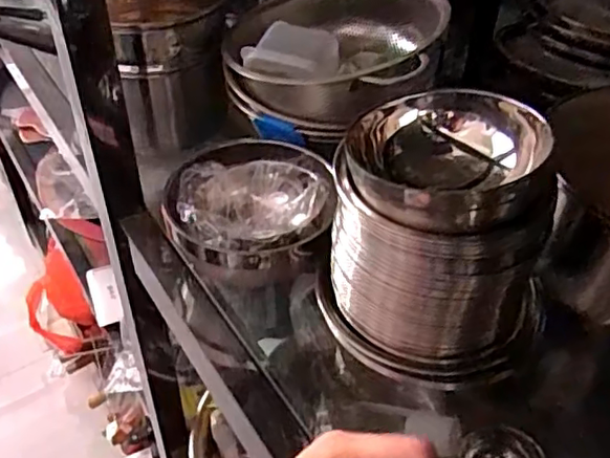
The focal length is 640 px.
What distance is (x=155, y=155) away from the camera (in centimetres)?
68.9

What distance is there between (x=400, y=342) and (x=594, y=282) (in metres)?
0.196

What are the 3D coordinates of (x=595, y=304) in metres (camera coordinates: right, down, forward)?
(0.243, 0.063, 0.544)

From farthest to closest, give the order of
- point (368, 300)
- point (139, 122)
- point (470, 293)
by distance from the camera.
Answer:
point (139, 122) > point (368, 300) > point (470, 293)

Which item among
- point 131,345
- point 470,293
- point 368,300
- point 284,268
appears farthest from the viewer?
point 131,345

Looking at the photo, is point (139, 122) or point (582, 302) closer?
point (582, 302)

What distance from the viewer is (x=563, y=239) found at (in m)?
0.530

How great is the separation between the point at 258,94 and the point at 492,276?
289 mm

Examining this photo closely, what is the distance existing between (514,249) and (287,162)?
25.1 cm

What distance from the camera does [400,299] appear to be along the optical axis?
16.86 inches

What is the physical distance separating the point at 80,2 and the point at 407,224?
83.7 cm

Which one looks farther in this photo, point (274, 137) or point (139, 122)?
point (139, 122)

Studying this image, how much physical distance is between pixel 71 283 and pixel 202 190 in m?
1.173

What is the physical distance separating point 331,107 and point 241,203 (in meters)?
0.119

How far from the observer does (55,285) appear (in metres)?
1.603

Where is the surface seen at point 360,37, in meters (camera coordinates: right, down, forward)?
(0.060, -0.210, 0.695)

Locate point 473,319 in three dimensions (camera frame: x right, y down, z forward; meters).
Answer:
(0.110, 0.059, 0.422)

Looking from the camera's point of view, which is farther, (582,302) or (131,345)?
(131,345)

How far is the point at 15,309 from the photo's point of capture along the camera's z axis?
1.731 m

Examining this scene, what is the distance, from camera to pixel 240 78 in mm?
581

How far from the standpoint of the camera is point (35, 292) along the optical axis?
5.353 ft

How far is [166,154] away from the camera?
0.688 m

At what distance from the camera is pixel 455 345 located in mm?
438
